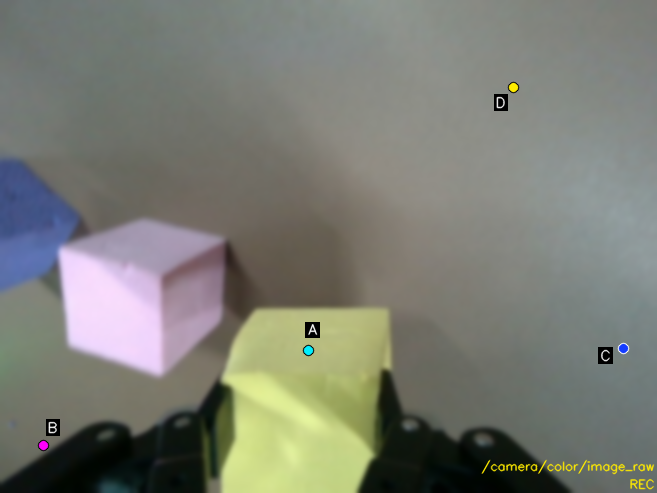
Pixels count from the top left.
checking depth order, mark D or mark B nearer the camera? The closer one is mark D.
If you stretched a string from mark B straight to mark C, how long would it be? It's about 45.9 cm.
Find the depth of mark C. The depth is 20.8 cm.
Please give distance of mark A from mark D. About 15.0 cm.
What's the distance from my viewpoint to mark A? It's 14.9 cm away.
